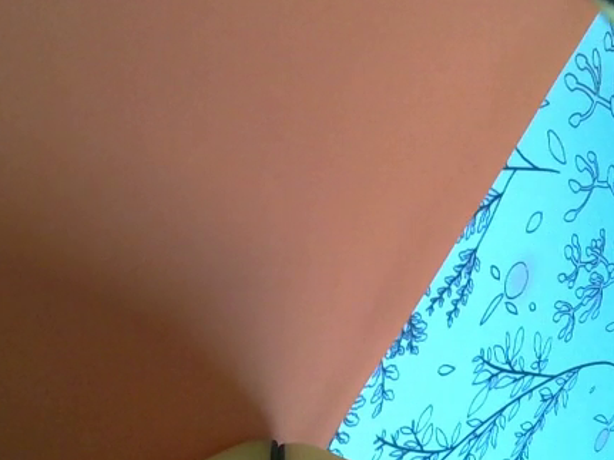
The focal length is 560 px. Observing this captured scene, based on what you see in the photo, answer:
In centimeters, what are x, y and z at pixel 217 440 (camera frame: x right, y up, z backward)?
(-1.4, -3.3, -8.5)

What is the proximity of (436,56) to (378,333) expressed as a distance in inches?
1.99

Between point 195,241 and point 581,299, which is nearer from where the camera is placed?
point 195,241

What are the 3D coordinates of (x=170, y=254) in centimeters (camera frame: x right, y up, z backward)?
(-1.9, -0.3, -7.4)

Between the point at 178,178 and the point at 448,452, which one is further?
the point at 448,452

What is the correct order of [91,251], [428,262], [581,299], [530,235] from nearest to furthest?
[91,251] → [428,262] → [530,235] → [581,299]

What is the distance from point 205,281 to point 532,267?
0.287ft

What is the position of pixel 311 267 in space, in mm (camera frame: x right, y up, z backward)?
(1, -6, -90)

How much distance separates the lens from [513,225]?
0.413 ft

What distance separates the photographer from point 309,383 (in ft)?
0.31

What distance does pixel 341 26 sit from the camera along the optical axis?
0.282 feet

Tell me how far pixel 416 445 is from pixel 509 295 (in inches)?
1.59

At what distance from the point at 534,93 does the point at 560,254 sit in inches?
1.68

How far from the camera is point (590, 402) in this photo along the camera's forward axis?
17.1cm

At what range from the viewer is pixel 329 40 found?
8.5 centimetres

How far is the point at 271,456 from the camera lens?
0.08 metres

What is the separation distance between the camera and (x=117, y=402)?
72 millimetres

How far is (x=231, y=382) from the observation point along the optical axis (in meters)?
0.08

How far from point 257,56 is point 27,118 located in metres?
0.03

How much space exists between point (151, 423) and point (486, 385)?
0.09 meters

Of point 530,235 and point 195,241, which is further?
point 530,235

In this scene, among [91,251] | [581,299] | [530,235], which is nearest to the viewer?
[91,251]

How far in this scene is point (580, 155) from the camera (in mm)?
138
